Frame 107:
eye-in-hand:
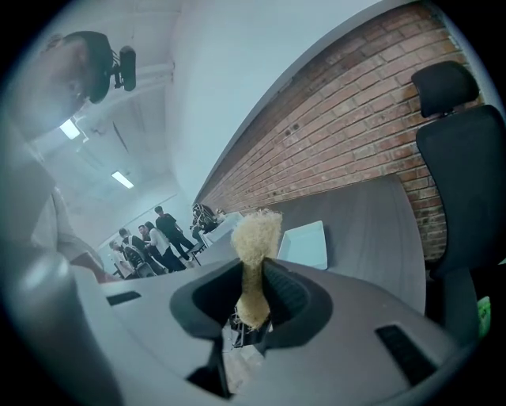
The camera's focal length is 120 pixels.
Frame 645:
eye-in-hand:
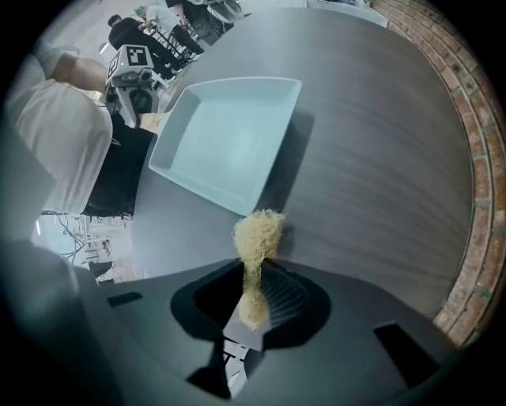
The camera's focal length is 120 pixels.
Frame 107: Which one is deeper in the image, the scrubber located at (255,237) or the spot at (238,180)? The spot at (238,180).
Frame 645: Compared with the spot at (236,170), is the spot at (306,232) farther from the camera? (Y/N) N.
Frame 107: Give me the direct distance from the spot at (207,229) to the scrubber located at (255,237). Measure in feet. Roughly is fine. About 5 feet.
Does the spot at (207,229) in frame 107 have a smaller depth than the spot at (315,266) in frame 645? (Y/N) N.
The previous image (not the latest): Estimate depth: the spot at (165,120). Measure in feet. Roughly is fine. About 6 feet.
